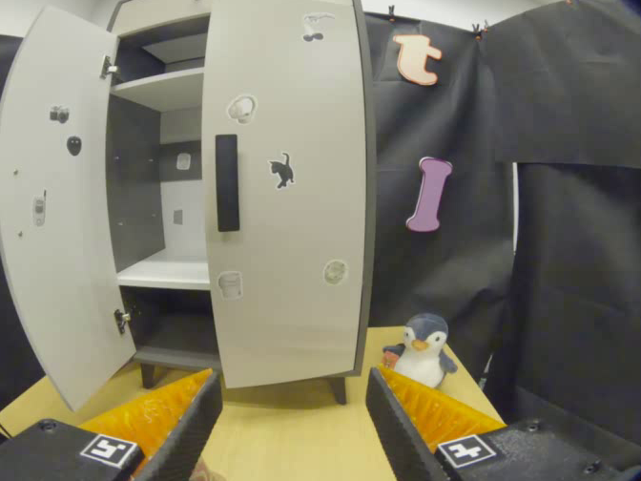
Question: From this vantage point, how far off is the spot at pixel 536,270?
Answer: About 0.807 m from the camera.

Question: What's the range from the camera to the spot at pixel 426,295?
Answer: The spot at pixel 426,295 sits about 1.077 m away.

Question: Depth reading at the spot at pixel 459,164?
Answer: That's 0.981 m.

